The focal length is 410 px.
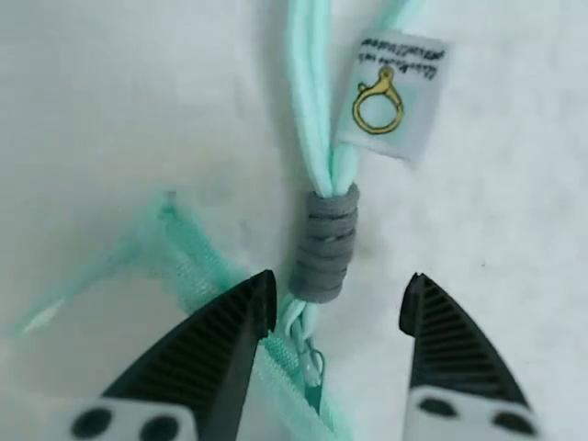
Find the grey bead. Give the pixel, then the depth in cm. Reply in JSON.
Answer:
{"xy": [326, 243], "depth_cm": 14.2}

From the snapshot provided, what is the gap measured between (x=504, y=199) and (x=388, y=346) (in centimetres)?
7.2

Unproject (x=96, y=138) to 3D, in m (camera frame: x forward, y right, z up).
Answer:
(0.137, -0.068, 0.027)

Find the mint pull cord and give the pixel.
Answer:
[317,92]

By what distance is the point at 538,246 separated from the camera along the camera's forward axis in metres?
0.15

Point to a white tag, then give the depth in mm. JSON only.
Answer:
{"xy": [390, 96], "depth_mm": 128}

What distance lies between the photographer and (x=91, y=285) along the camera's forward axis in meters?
0.16

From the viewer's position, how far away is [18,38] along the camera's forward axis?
124 millimetres

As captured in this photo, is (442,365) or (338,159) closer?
(442,365)

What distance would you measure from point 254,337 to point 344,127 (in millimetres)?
71

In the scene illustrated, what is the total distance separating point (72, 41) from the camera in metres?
0.12

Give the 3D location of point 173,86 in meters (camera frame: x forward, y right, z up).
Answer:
(0.130, -0.041, 0.042)

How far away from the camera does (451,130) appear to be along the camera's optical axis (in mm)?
138

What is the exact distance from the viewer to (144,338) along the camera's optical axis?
0.17 metres

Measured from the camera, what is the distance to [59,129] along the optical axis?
0.443 ft

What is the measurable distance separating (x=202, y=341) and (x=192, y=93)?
7.7 centimetres

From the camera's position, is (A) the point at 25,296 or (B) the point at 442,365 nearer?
(B) the point at 442,365

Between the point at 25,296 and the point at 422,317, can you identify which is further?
the point at 25,296

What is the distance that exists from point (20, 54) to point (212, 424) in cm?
12.2

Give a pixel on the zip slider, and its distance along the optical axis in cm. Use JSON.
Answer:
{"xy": [312, 368], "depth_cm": 16.0}

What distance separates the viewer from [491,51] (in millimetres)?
126
